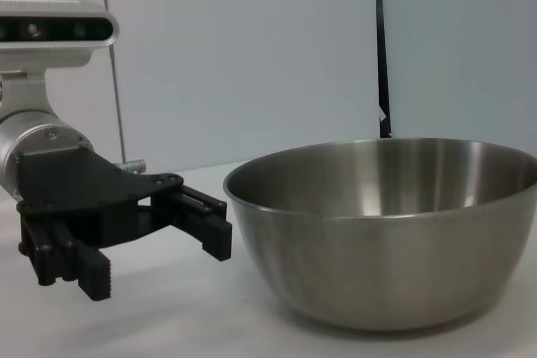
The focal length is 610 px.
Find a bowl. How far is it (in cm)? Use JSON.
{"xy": [397, 233], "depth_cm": 32.9}
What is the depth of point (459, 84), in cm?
84.2
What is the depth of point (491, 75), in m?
0.781
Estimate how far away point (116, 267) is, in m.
0.525
